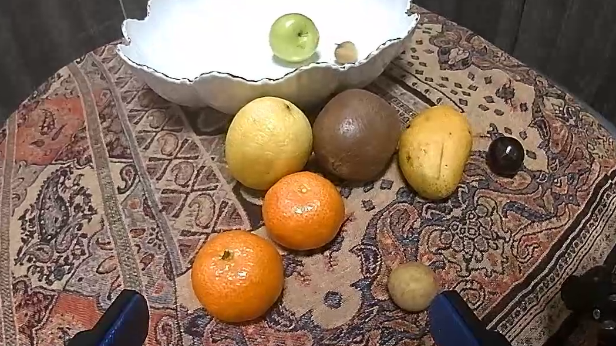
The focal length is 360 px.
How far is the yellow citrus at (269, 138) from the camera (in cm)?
22.2
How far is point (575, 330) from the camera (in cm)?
15.0
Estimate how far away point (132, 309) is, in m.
0.096
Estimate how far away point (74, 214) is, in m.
0.241
